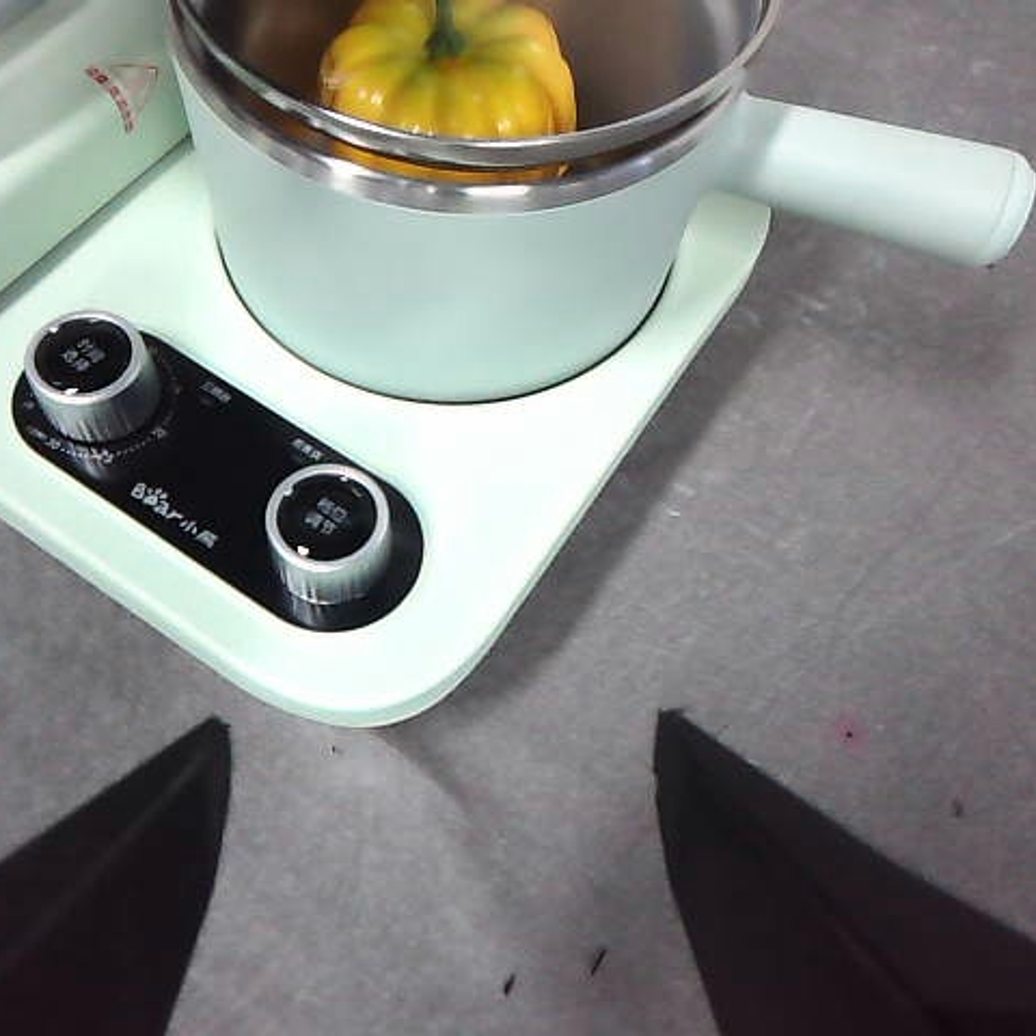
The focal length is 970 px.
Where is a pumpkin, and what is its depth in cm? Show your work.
Position in the image: (452, 72)
Endpoints: (320, 69), (568, 69)
Apparent size = 568 - 320 = 248 px
Real size: about 7.6 cm
Depth = focal length * real size / apparent size = 970 * 7.6 / 248 = 29.7 cm
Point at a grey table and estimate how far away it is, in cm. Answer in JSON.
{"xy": [896, 562], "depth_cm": 34.0}
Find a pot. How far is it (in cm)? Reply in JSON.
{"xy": [443, 279], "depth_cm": 24.8}
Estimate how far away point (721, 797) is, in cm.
9.7
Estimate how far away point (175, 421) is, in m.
0.287
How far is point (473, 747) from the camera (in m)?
0.303
